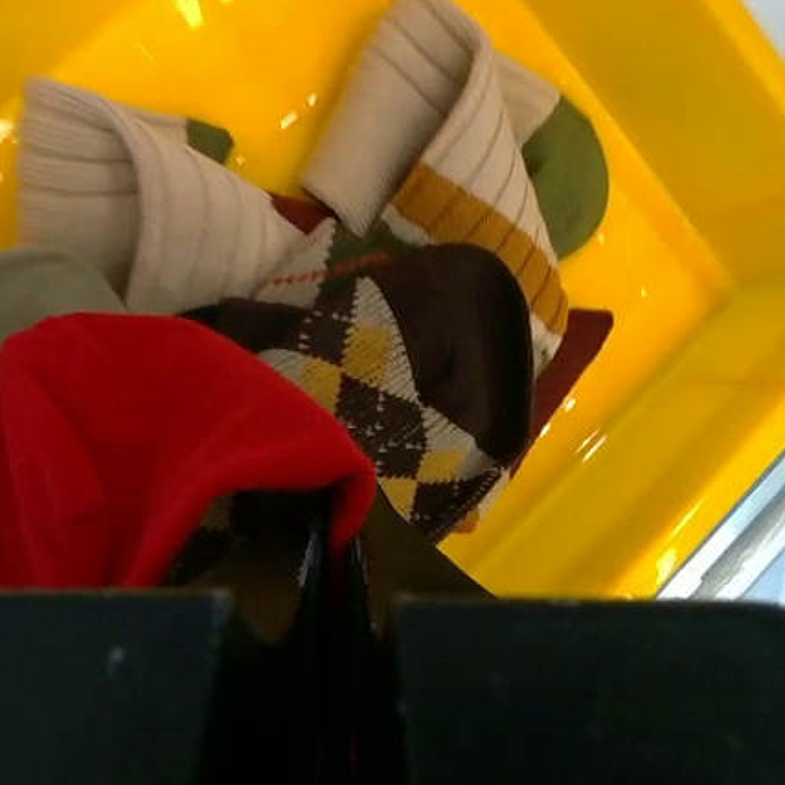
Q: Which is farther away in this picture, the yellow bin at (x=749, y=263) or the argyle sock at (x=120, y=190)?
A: The yellow bin, it's more distant.
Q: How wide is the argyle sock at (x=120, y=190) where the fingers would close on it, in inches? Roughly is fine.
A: Somewhere near 3 in.
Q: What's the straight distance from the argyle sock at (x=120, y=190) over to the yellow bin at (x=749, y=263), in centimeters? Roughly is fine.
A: Best guess: 22 cm.
